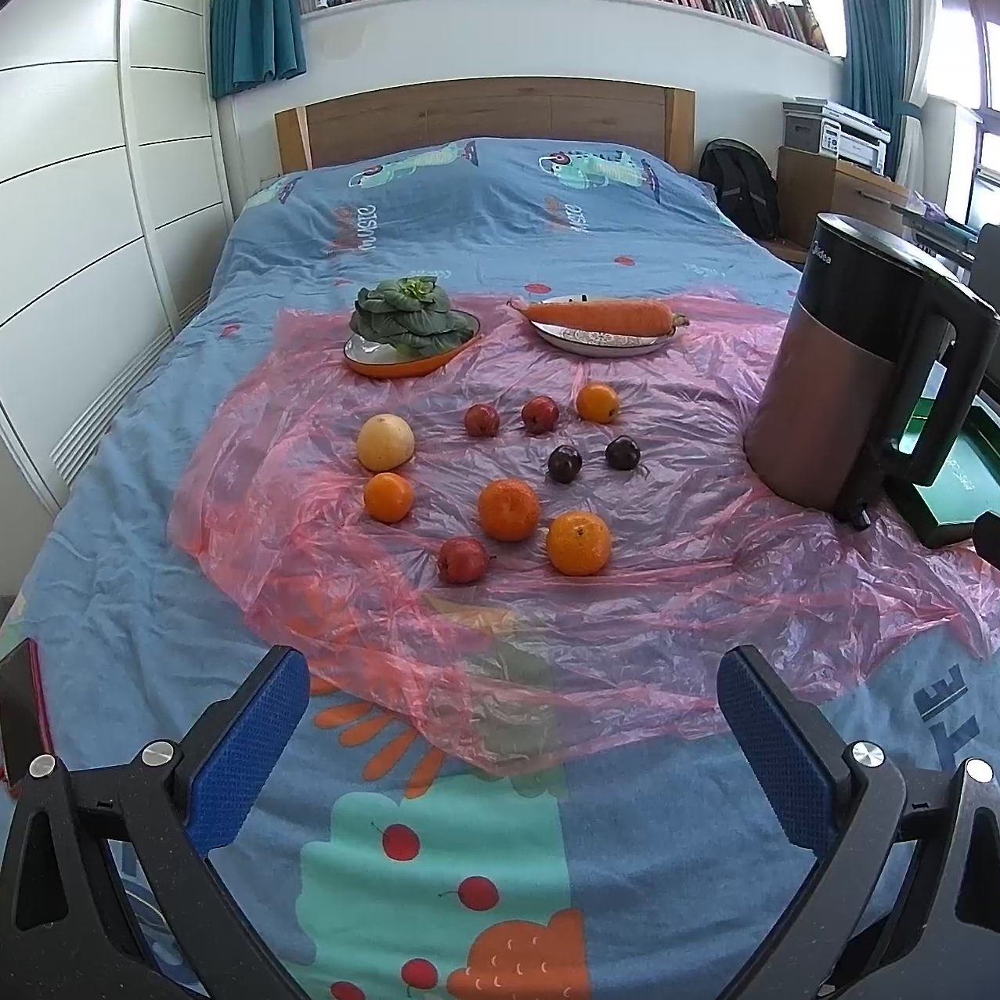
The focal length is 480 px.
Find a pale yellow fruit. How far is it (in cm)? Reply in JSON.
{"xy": [388, 443], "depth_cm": 40.1}
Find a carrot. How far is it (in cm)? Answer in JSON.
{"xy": [592, 315], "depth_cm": 55.1}
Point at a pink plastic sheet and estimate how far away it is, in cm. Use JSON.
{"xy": [527, 669], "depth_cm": 27.3}
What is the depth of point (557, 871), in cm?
18.9
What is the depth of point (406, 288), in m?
0.523
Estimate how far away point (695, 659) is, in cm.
26.9
